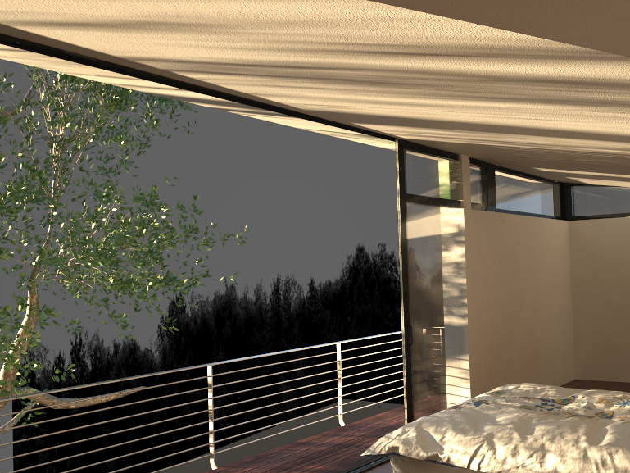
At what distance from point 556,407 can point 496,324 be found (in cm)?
276

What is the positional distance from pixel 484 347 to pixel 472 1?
519 centimetres

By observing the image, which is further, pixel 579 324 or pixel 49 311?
pixel 579 324

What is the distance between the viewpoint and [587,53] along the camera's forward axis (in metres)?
2.37

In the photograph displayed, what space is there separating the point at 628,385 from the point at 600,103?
19.6ft

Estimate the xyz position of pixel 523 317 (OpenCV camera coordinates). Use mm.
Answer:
(2226, 864, 7599)

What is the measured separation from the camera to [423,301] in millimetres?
5963

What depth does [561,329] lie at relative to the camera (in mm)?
8528

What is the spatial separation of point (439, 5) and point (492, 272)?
5.25 meters

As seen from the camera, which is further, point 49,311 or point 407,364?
point 49,311

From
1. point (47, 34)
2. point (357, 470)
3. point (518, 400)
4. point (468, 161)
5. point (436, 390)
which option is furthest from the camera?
point (468, 161)

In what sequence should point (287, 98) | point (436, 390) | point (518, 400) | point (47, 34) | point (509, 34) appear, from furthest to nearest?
point (436, 390) > point (518, 400) > point (287, 98) > point (47, 34) > point (509, 34)

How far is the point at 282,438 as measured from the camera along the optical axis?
36693 mm

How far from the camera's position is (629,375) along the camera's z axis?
27.7 feet

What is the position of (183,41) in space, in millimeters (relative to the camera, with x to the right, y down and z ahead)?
(-518, -770, 2906)

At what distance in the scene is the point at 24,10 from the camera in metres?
2.67

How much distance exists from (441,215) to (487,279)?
1.01 meters

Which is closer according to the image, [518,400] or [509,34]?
[509,34]

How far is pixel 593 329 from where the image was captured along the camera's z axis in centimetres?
871

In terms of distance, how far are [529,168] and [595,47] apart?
207 inches

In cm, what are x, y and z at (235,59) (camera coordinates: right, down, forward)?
(-34, -76, 316)

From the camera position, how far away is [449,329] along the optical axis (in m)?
6.30

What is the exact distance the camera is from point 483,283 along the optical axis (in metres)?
6.84
